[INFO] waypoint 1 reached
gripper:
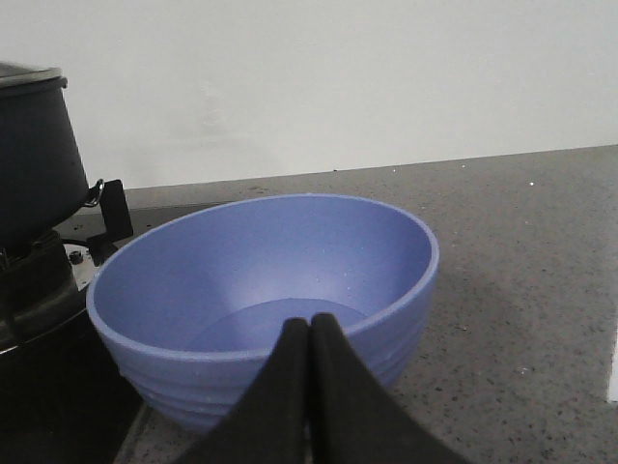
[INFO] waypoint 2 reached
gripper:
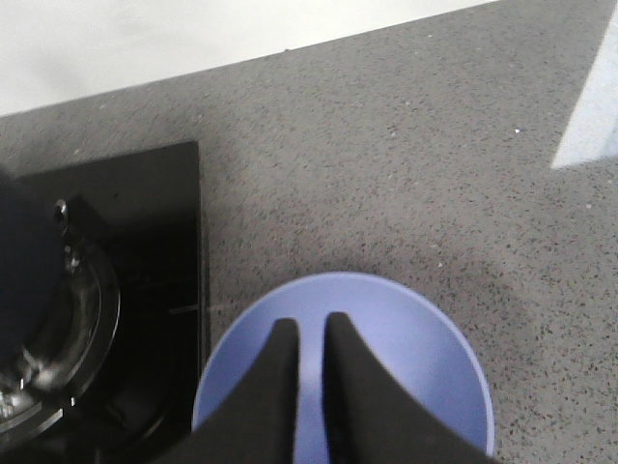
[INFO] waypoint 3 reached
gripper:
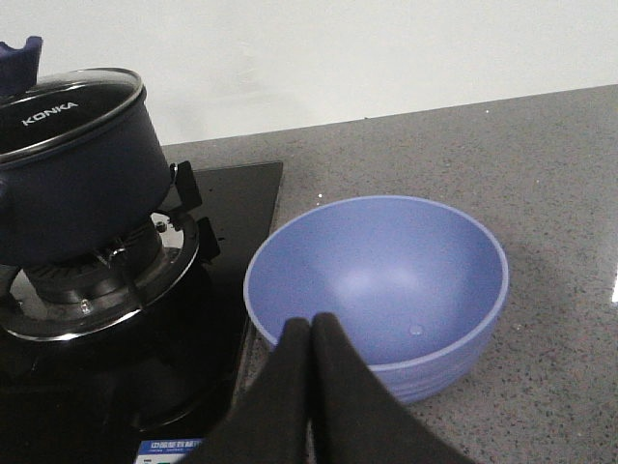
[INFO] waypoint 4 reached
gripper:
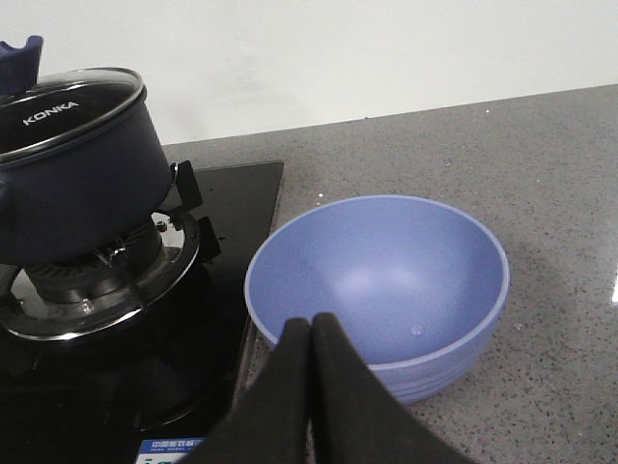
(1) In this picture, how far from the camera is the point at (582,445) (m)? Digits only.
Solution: 0.246
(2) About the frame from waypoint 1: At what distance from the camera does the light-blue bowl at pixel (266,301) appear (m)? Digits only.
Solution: 0.281
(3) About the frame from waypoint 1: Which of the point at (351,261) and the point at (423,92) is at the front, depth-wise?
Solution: point at (351,261)
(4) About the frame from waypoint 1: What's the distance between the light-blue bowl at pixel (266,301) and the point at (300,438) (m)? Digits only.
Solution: 0.216
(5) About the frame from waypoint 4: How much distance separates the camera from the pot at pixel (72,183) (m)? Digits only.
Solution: 0.316
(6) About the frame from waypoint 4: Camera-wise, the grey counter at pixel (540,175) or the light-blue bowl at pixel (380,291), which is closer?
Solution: light-blue bowl
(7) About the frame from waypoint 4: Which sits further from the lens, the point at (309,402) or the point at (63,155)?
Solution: point at (63,155)
